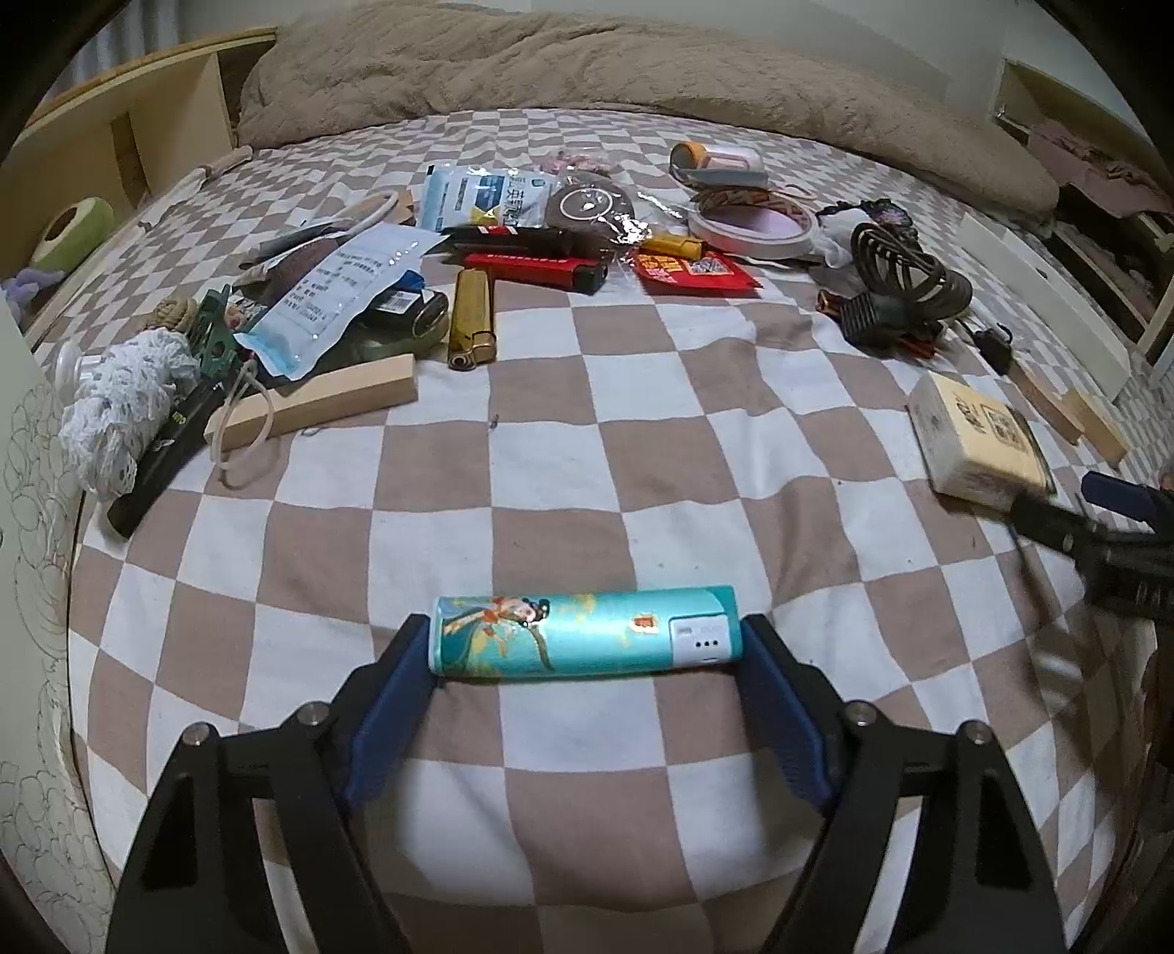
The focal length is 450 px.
(1) If this photo were mirrored by mistake, on which side of the wooden block seen at (373, 385) would the teal lighter appear, right or left?
Solution: left
(2) If the image were cropped to keep only x >= width / 2, would the wooden block seen at (373, 385) be cut out?
Solution: yes
